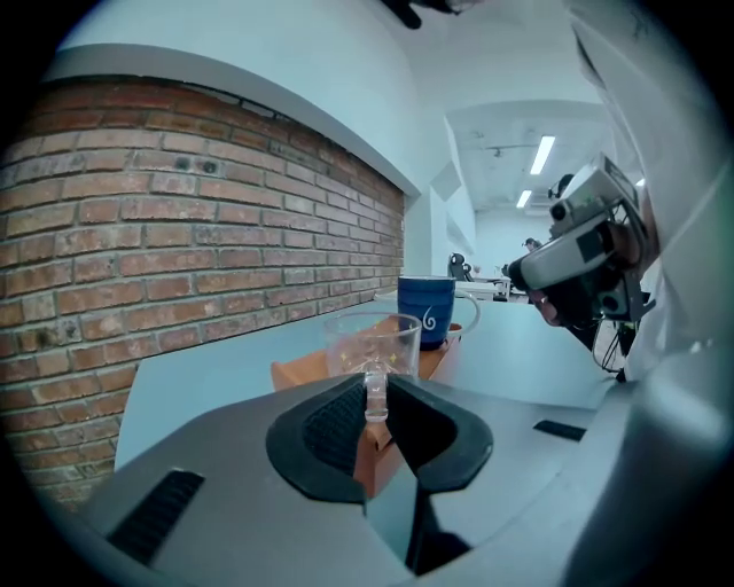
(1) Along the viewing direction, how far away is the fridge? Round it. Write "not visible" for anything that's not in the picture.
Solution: not visible
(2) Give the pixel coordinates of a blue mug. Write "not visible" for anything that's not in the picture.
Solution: x=427, y=308
